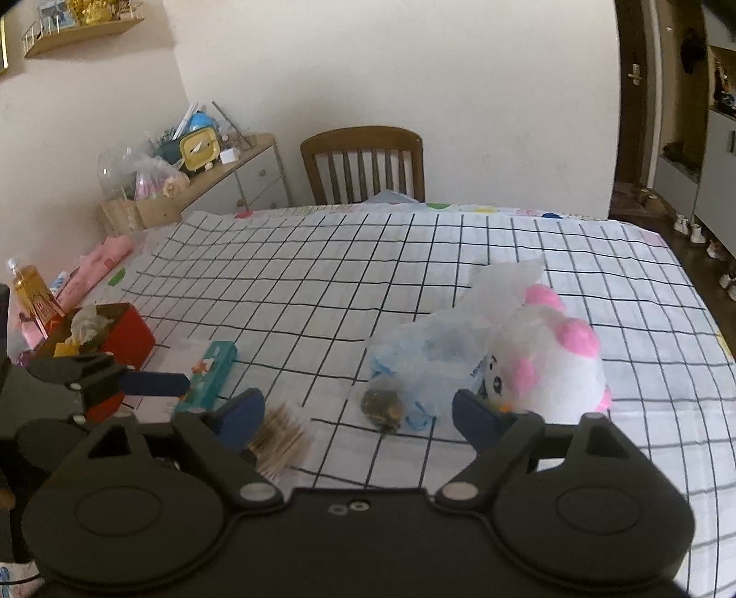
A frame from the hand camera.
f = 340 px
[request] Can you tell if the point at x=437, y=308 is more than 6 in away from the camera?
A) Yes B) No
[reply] A
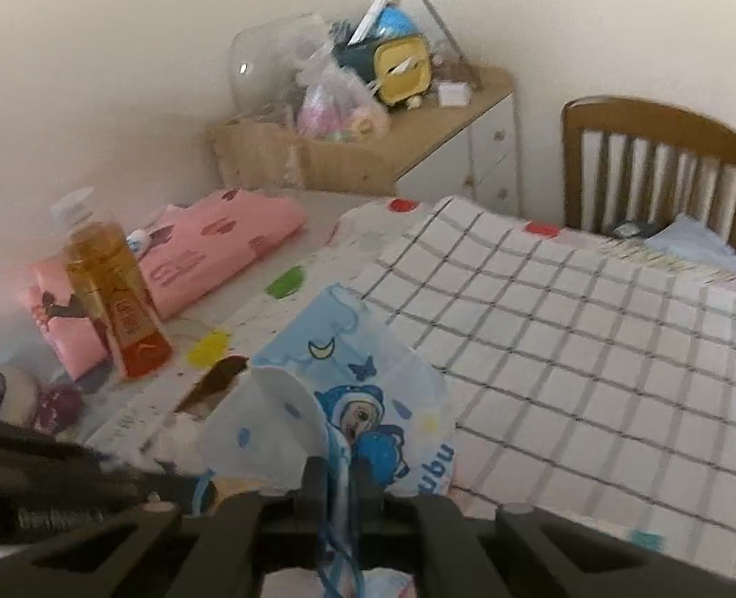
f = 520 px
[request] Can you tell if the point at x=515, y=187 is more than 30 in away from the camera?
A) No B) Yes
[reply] B
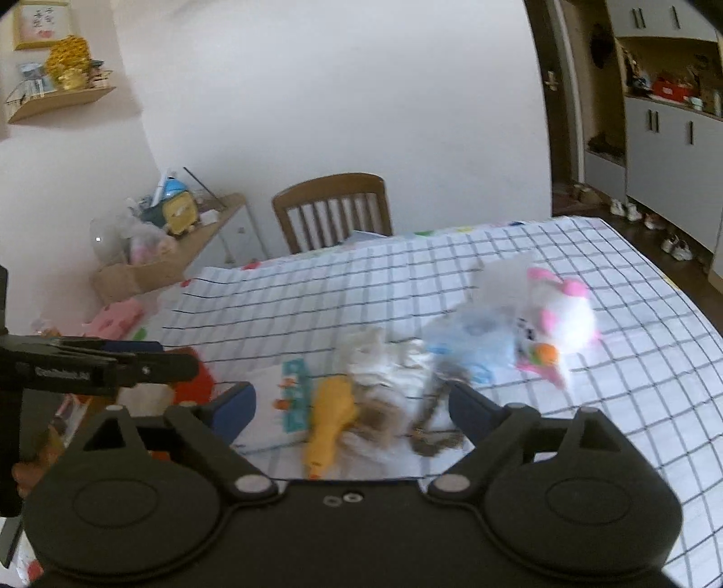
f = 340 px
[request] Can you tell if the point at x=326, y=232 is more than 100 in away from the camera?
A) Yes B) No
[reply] B
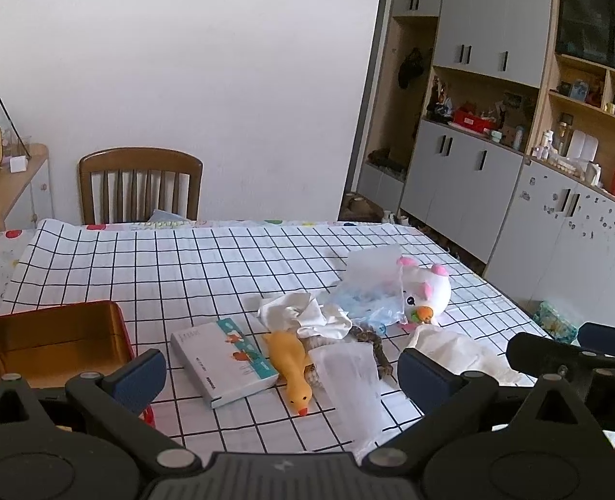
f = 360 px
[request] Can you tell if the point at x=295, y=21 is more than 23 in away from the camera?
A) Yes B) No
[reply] A
